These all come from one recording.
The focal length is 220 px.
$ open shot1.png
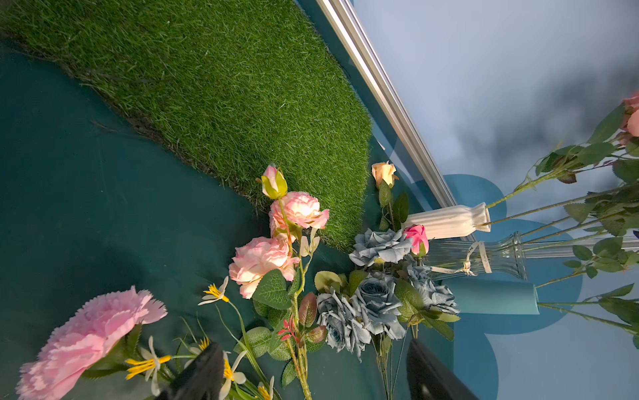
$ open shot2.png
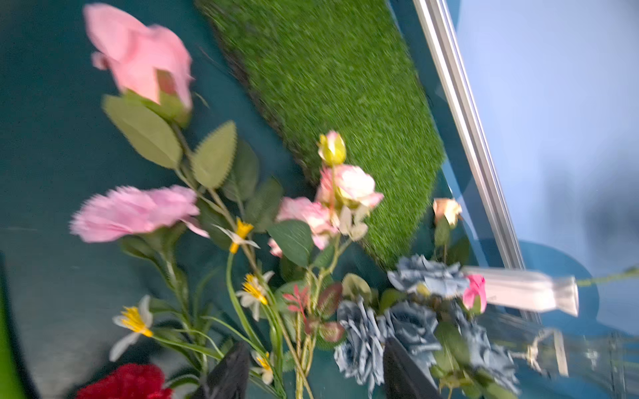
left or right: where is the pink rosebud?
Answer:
Left
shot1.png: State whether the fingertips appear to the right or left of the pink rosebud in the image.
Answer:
Left
